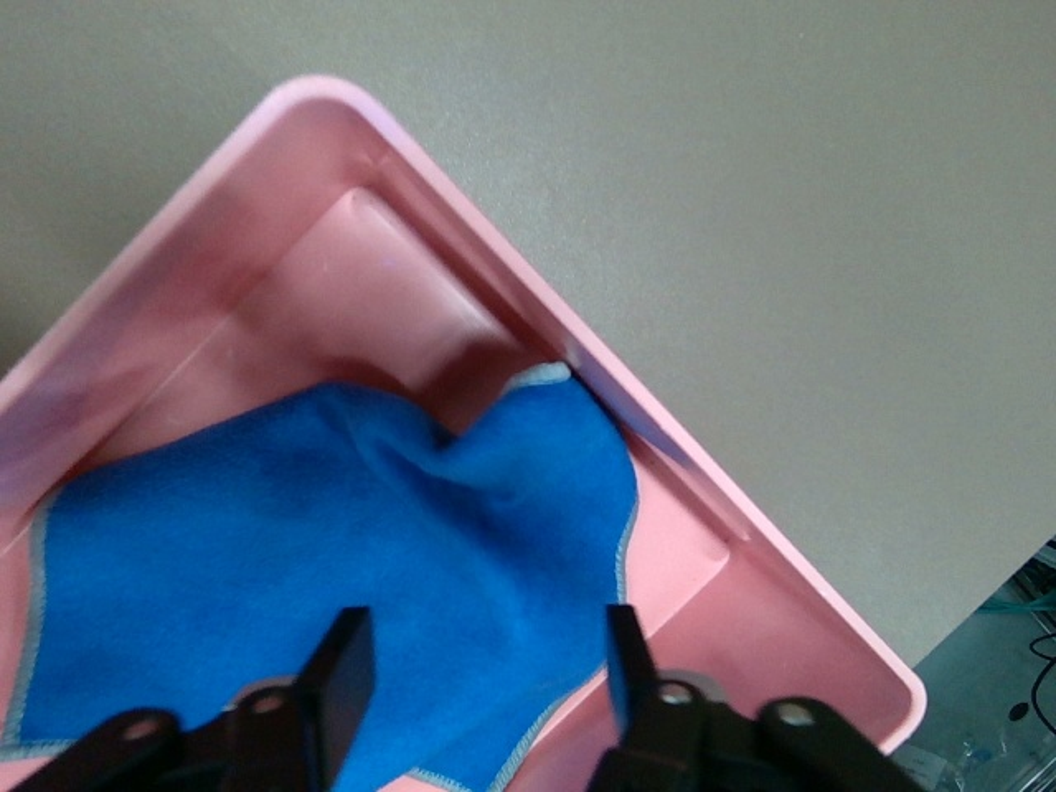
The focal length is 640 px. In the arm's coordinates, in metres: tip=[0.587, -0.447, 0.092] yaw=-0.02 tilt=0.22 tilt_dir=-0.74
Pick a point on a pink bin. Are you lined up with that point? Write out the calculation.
Pink bin: pixel (320, 254)
Going straight down, the gripper lands at: (469, 525)
Error right in the image ≈ -0.046 m
Error up in the image ≈ 0.093 m
Image right, in the arm's axes = (cos(yaw), sin(yaw)) = (cos(-0.02), sin(-0.02)) = (1.000, -0.020)
Image up, in the arm's axes = (-sin(yaw), cos(yaw)) = (0.020, 1.000)
Move = error right · image right + error up · image up = -0.046 · (1.000, -0.020) + 0.093 · (0.020, 1.000) = (-0.044, 0.094) m
Goal = tip + move = (0.587, -0.447) + (-0.044, 0.094) = (0.543, -0.353) m
Length of the move = √((-0.044)² + 0.094²) = 0.104 m
Lined up (within 0.02 m)? 0.104 ≥ 0.02, so no
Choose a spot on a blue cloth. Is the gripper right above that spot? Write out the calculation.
Blue cloth: pixel (203, 556)
Going straight down, the gripper lands at: (469, 525)
Error right in the image ≈ -0.097 m
Error up in the image ≈ -0.014 m
Image right, in the arm's axes = (cos(yaw), sin(yaw)) = (cos(-0.02), sin(-0.02)) = (1.000, -0.020)
Image up, in the arm's axes = (-sin(yaw), cos(yaw)) = (0.020, 1.000)
Move = error right · image right + error up · image up = -0.097 · (1.000, -0.020) + (-0.014) · (0.020, 1.000) = (-0.097, -0.012) m
Goal = tip + move = (0.587, -0.447) + (-0.097, -0.012) = (0.490, -0.459) m
Length of the move = √((-0.097)² + (-0.012)²) = 0.098 m
Lined up (within 0.02 m)? 0.098 ≥ 0.02, so no
